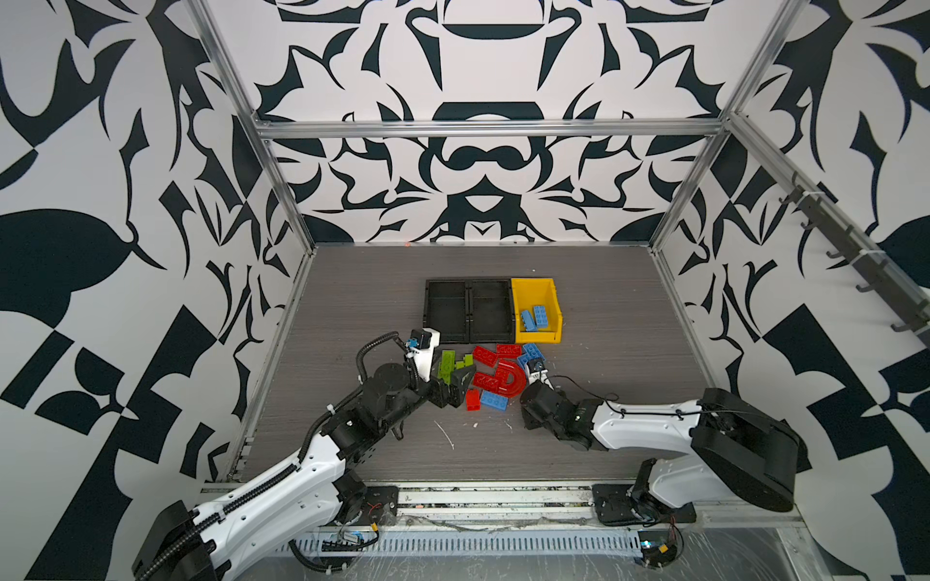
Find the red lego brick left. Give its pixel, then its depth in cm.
(481, 354), 95.7 cm
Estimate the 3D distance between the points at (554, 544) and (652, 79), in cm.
104.7
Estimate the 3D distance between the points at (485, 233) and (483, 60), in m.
0.534
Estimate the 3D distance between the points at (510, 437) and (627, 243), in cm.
80.4
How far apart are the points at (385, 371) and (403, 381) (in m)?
0.035
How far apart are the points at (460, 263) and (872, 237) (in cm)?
94.1
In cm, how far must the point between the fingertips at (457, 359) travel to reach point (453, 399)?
10.2
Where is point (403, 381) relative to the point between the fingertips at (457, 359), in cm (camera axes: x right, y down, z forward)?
-7.9, -0.2, -18.2
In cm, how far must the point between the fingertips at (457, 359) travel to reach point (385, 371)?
20.6
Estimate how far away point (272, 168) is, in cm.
102.5
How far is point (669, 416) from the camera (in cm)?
51.6
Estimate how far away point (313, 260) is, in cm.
123.2
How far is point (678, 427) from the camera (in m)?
0.491
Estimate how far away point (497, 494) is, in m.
0.773
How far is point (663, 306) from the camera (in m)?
1.118
